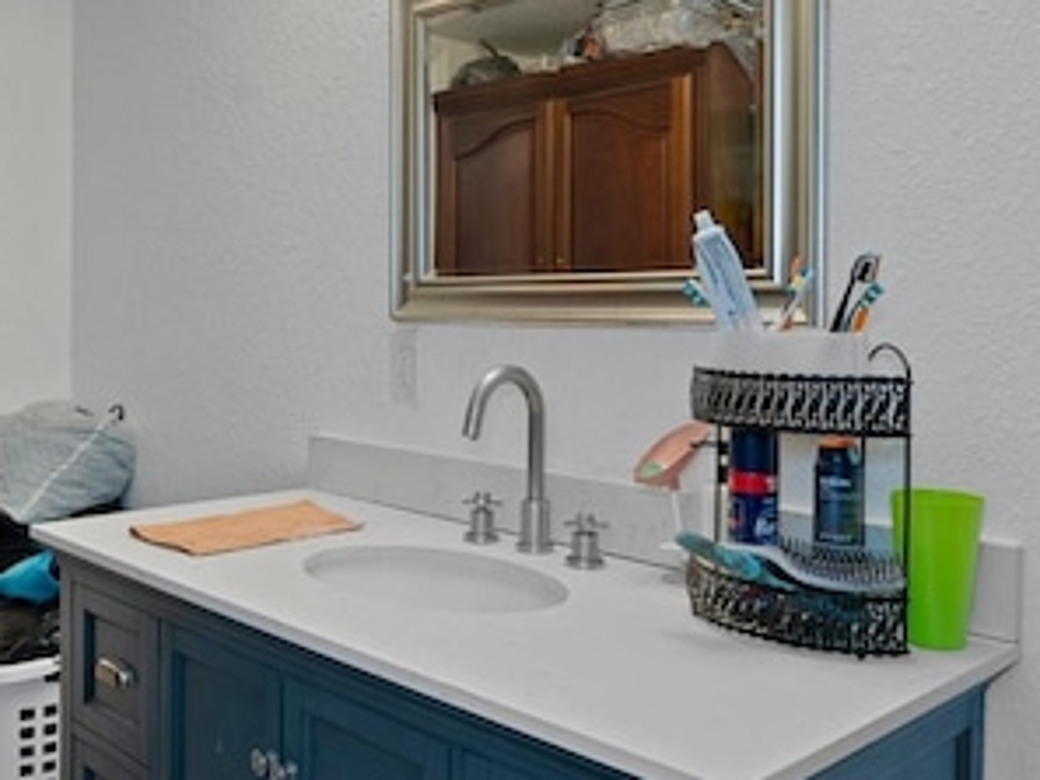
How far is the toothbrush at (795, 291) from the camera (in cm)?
134.5
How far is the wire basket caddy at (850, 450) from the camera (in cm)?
118.0
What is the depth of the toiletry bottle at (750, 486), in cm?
127.4
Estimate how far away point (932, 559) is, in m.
1.190
